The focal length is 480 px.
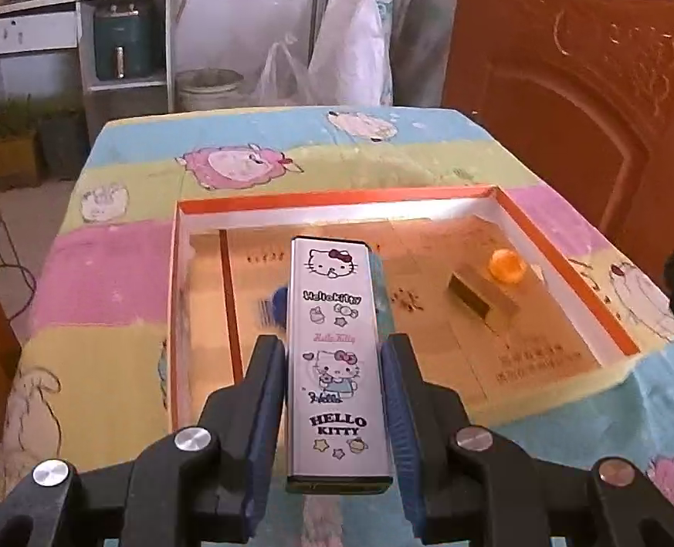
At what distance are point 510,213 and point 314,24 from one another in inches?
71.35

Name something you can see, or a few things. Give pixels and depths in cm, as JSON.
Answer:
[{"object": "shallow orange-rimmed tray", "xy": [564, 262], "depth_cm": 35.5}]

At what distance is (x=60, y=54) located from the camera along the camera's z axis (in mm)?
1518

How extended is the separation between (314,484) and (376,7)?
59.59 inches

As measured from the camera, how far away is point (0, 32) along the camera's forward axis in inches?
46.18

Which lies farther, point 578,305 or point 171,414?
point 578,305

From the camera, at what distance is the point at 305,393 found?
0.12 meters

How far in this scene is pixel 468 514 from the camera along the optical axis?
70 mm

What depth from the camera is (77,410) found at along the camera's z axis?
9.58 inches

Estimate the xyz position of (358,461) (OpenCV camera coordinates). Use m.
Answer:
(0.005, 0.045, 0.107)

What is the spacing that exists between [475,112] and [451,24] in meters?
0.62

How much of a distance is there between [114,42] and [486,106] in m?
1.32

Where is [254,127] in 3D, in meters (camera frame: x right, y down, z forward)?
(-0.107, -0.187, 0.584)

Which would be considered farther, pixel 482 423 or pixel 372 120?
pixel 372 120

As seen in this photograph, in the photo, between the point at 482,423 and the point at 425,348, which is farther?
the point at 425,348

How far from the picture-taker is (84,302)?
1.026 feet

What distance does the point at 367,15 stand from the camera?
52.69 inches

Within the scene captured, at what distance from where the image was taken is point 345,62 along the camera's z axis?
143.3 cm
